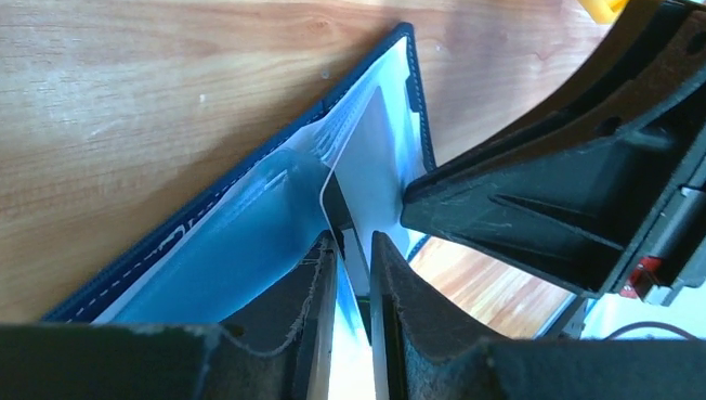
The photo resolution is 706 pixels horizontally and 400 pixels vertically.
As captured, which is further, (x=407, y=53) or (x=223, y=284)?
(x=407, y=53)

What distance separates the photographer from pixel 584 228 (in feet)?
0.546

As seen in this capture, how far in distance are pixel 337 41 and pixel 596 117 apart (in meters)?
0.090

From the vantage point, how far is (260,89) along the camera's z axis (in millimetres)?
137

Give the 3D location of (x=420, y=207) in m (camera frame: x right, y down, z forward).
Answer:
(0.026, 0.003, 0.182)

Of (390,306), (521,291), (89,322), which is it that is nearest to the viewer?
(390,306)

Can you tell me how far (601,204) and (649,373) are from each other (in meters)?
0.154

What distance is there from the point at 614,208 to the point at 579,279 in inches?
1.16

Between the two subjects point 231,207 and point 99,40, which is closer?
point 99,40

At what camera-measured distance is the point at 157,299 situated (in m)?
0.123

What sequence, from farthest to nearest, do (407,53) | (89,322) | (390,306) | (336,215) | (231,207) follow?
(407,53) > (336,215) > (231,207) > (89,322) > (390,306)

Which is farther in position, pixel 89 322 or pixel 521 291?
pixel 521 291

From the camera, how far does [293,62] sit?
0.470ft

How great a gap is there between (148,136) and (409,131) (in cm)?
10.6

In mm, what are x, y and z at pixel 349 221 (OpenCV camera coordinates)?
(-1, 7, 161)

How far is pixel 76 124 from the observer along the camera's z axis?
10.3 cm

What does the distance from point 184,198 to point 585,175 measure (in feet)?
0.433

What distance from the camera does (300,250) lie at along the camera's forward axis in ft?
0.513

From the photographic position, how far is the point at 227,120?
13.1cm

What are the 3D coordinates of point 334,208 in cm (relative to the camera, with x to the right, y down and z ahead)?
(-0.6, 0.3, 15.6)

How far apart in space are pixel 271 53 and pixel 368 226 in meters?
0.071

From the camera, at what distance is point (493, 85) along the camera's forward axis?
9.71 inches

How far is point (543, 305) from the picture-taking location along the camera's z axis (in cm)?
42.6
